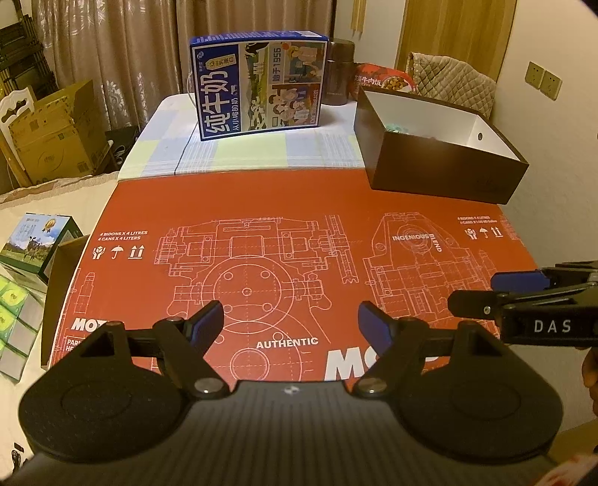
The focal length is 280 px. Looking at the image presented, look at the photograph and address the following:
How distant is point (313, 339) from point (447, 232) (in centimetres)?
29.7

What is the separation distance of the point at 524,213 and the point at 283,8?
5.014ft

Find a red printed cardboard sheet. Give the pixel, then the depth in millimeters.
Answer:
[284, 239], 400 millimeters

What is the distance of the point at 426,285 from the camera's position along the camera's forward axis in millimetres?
353

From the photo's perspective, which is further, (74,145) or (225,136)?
(74,145)

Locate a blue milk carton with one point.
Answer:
[258, 84]

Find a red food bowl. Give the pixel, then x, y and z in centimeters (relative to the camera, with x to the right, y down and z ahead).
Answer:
[385, 77], at (27.8, -47.4, 69.5)

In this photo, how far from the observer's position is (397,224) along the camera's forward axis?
1.414 feet

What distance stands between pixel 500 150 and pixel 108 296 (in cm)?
80.7

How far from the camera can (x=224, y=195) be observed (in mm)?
460

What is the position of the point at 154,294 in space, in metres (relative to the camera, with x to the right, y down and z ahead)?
(-0.175, 0.073, 0.324)

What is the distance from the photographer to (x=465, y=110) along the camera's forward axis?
0.56 metres

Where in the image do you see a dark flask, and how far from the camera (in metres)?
(338,73), 0.671 metres

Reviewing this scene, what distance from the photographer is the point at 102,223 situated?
0.40 m

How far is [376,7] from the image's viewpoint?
0.77 meters

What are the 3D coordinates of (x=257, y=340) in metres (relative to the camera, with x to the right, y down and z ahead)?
(-0.038, 0.115, 0.297)

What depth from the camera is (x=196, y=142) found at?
568 mm

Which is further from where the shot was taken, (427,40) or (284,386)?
(427,40)

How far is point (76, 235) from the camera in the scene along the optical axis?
631mm

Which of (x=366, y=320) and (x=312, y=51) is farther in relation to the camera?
(x=312, y=51)

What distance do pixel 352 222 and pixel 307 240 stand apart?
0.08 m
